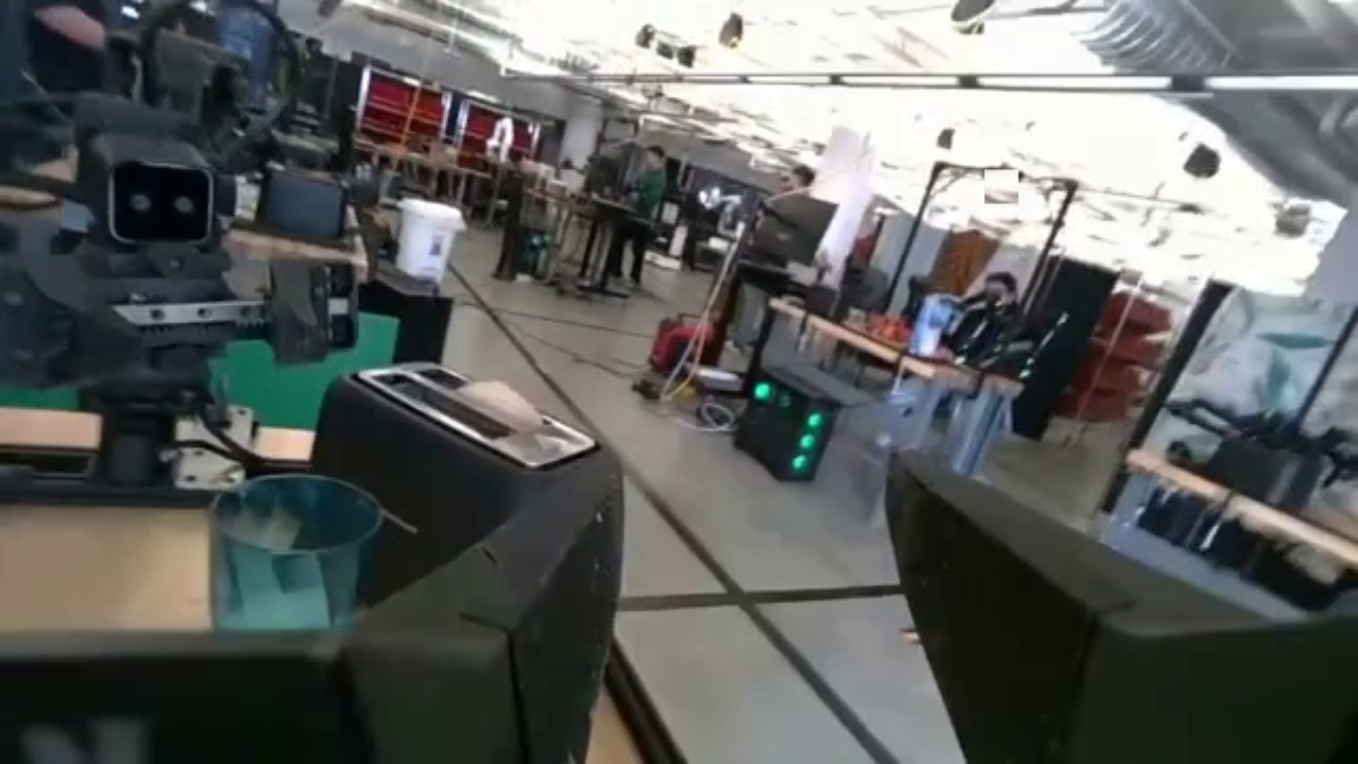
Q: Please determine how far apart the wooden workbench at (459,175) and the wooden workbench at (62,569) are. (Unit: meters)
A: 5.166 meters.
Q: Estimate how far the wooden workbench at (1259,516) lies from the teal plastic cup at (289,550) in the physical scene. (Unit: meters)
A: 2.785 meters.
